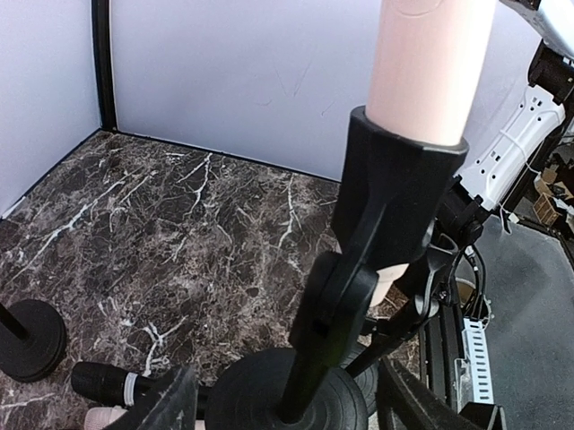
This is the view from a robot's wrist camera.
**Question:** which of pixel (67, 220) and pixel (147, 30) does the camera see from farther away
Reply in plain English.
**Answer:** Pixel (147, 30) is deeper.

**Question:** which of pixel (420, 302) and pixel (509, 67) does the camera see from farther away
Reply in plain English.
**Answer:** Pixel (509, 67) is deeper.

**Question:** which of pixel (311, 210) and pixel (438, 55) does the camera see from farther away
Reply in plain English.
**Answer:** Pixel (311, 210) is deeper.

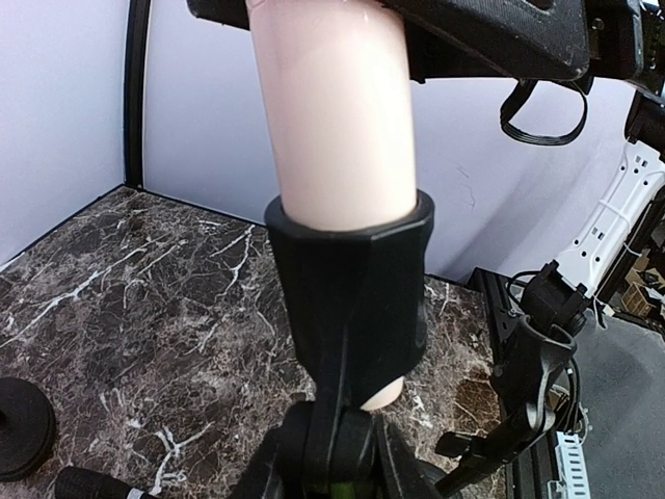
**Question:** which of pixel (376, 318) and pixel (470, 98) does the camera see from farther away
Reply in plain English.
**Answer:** Pixel (470, 98) is deeper.

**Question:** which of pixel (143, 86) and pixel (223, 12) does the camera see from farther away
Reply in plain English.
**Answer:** Pixel (143, 86) is deeper.

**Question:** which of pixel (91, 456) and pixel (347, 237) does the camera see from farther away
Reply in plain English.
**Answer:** Pixel (91, 456) is deeper.

